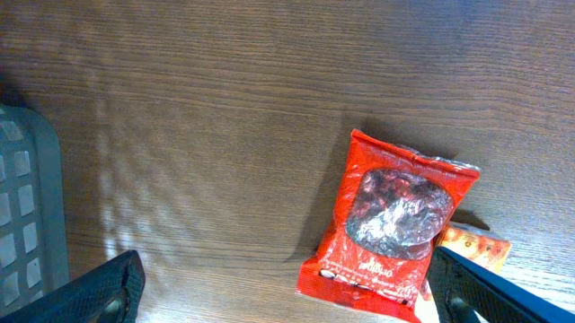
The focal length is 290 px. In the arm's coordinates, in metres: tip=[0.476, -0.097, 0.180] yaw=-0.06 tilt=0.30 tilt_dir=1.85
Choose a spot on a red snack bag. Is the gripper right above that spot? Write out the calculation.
Red snack bag: pixel (404, 188)
Going straight down, the gripper lands at: (308, 163)
Offset right in the image: about 0.083 m
Offset up in the image: about -0.014 m
Image right, in the arm's axes = (cos(yaw), sin(yaw)) = (cos(-0.06), sin(-0.06)) = (0.998, -0.060)
Image up, in the arm's axes = (-sin(yaw), cos(yaw)) = (0.060, 0.998)
Move = offset right * image right + offset up * image up = 0.083 * (0.998, -0.060) + (-0.014) * (0.060, 0.998) = (0.082, -0.019) m
Goal = tip + move = (0.476, -0.097) + (0.082, -0.019) = (0.558, -0.116) m
Length of the move = sqrt(0.082^2 + (-0.019)^2) = 0.084 m
Lined up (within 0.02 m)? 0.084 >= 0.02, so no
